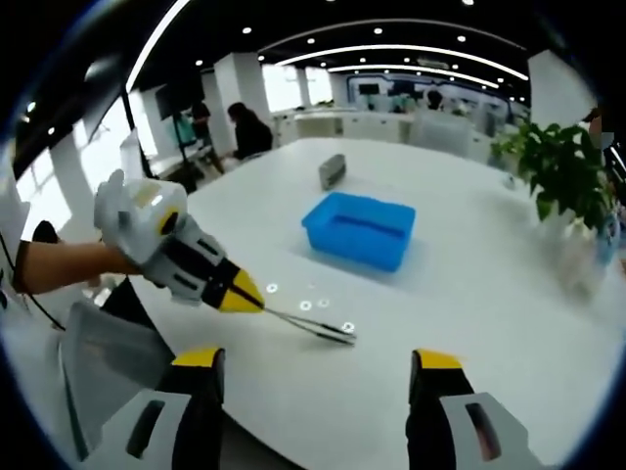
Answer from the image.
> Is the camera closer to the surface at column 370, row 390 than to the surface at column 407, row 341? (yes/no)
Yes.
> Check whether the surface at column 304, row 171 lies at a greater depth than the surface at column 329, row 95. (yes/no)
No.
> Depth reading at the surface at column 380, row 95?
405.0 centimetres.
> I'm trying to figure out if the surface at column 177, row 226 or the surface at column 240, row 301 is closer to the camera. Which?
The surface at column 177, row 226.
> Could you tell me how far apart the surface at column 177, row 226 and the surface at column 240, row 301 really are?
9.8 centimetres.
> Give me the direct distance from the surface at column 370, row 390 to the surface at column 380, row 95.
587.8 centimetres.
